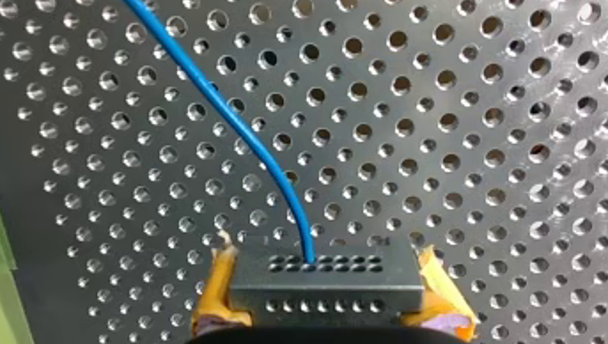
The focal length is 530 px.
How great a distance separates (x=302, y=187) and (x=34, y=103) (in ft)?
0.466

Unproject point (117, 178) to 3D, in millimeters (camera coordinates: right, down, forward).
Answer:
(-99, 3, 286)

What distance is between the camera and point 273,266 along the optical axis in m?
0.118

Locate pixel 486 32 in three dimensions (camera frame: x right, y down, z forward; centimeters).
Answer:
(8.2, -6.2, 24.2)

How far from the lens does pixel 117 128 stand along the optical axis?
0.902 ft

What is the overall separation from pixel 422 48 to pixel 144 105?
137 millimetres

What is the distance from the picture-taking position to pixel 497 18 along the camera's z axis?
236 mm

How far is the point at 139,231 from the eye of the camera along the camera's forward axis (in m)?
0.294

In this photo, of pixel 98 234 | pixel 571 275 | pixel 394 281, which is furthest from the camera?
pixel 98 234

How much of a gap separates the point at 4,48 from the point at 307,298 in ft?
0.762

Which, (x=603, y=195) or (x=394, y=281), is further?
(x=603, y=195)

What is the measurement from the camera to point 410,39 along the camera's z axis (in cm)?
24.1

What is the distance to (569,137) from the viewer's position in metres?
0.246

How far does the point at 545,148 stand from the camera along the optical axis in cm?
25.2

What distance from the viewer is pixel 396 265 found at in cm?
11.6

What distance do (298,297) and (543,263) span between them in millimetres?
205

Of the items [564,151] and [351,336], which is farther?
[564,151]
